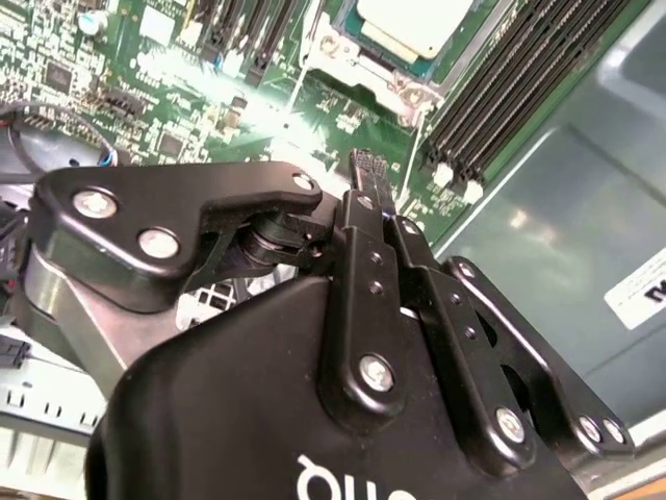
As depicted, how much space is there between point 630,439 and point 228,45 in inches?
7.66

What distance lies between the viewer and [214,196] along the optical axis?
92 millimetres

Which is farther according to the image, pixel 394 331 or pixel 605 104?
pixel 605 104

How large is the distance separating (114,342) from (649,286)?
0.504 ft

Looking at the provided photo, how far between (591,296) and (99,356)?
0.515 ft

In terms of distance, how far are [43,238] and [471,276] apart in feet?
0.35

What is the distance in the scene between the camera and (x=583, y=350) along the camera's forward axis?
0.14m

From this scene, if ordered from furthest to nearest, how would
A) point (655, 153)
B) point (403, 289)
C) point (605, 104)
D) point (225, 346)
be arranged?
point (605, 104)
point (655, 153)
point (403, 289)
point (225, 346)

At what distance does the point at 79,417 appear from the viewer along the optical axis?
0.23 metres

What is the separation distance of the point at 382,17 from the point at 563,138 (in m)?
0.10

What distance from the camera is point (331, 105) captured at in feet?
0.68

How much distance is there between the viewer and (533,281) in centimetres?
17.7

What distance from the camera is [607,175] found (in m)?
0.17

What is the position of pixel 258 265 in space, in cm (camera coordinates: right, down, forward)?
(-2.0, 0.5, 11.4)

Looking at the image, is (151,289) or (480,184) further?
(480,184)

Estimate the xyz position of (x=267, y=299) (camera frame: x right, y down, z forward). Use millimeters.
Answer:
(-12, 10, 80)

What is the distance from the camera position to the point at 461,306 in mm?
99

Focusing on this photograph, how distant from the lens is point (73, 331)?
0.07m

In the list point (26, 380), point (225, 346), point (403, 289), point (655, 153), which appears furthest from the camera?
point (26, 380)

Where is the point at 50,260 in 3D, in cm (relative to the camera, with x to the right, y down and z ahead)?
(-4.8, 0.2, 7.0)

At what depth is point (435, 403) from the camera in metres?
0.08

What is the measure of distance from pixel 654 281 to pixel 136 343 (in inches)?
5.95

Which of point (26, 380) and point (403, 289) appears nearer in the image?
point (403, 289)
